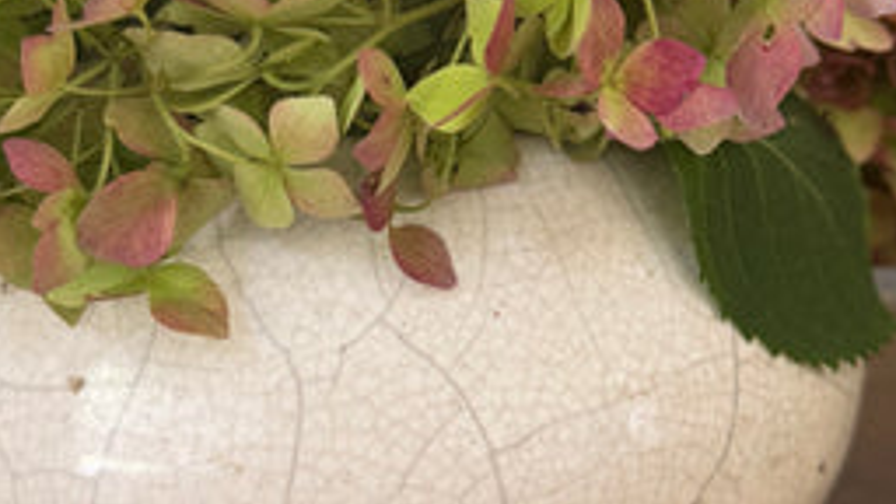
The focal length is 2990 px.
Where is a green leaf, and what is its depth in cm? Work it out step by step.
Location: (785, 243)
Opposite edges: (740, 145), (841, 362)
Span in pixels = √((841 - 740)² + (362 - 145)²) = 239 px
Actual span ≈ 5.0 cm
Distance = focal length × actual span / span in pixels = 2990 × 5.0 / 239 = 62.6 cm
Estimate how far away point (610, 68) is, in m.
0.573
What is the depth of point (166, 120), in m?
0.569
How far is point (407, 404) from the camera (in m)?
0.584
